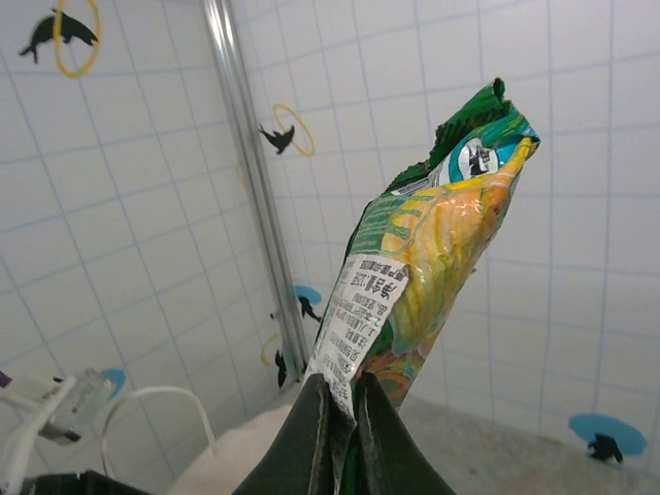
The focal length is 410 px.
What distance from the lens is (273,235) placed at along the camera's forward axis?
79.5cm

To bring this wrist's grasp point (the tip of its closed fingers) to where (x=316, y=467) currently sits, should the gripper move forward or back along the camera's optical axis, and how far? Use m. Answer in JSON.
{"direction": "back", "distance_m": 0.037}

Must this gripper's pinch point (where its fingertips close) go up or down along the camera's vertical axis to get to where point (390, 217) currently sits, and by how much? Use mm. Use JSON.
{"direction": "up", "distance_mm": 42}

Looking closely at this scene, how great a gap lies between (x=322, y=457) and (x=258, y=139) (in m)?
0.729

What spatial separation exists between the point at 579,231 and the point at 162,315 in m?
0.614

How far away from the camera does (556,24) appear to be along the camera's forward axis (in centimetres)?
42.7

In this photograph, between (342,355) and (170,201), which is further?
(170,201)

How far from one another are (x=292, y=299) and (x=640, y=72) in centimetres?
66.3

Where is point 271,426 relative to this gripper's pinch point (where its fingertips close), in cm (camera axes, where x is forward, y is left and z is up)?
(28.0, 6.0, -13.2)

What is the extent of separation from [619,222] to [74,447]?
0.766 metres

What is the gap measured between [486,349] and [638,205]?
0.292 m

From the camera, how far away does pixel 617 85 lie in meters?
0.415

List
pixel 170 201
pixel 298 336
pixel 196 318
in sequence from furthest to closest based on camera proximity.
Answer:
pixel 298 336
pixel 196 318
pixel 170 201

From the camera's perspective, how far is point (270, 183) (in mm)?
772

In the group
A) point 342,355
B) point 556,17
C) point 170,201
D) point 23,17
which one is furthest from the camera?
point 170,201

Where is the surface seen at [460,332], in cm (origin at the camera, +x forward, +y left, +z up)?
(64.1, -20.1, -13.4)

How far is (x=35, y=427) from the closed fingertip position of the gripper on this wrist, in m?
0.256

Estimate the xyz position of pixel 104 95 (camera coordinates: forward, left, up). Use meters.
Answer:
(0.556, 0.319, 0.213)

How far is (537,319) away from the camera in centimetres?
55.6

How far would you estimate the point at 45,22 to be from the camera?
1.630 ft

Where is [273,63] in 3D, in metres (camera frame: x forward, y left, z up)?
(0.663, 0.099, 0.305)

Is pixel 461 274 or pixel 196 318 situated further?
pixel 196 318

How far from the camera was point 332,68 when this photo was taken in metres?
0.604

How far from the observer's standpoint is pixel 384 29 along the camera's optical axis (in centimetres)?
53.7

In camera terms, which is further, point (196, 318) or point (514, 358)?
point (196, 318)

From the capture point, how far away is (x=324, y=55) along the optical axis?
603 mm

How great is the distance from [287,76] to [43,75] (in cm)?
33.3
